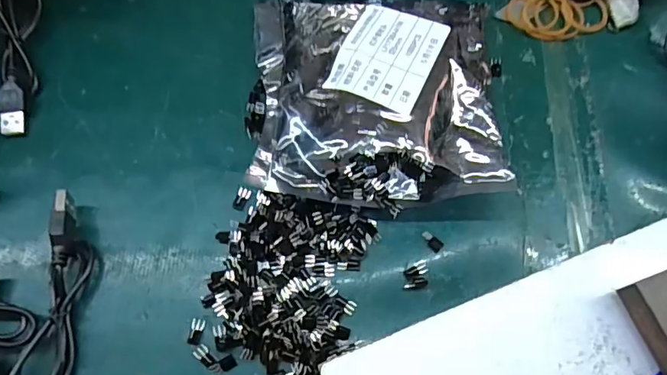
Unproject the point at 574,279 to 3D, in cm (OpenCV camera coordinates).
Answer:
(10.8, 4.1, 21.4)

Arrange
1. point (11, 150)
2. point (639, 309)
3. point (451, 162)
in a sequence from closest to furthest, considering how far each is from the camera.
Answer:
1. point (639, 309)
2. point (451, 162)
3. point (11, 150)

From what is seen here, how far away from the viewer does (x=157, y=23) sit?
0.315 meters

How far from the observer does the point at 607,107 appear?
11.27 inches

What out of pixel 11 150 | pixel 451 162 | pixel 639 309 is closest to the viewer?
pixel 639 309

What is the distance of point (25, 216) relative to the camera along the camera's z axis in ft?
0.889

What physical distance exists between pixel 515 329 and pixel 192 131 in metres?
0.202

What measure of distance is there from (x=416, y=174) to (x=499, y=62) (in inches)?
3.89

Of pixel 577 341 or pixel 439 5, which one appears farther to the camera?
pixel 439 5

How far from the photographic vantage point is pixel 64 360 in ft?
0.784

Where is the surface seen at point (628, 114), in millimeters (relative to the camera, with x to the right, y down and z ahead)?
(175, -44, 284)

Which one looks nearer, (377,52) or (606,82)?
(377,52)

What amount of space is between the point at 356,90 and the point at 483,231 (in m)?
0.100

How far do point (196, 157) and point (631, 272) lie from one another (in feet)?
0.752

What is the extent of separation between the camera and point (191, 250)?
0.261 metres

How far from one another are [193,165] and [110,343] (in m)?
0.100

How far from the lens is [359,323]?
244mm

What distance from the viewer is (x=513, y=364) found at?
0.663ft

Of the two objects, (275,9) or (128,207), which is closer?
(128,207)

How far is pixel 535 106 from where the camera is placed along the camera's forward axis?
0.287m

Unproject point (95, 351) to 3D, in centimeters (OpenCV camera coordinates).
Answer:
(-11.6, 8.0, 24.4)

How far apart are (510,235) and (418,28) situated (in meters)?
0.125

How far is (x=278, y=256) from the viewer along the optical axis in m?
0.252
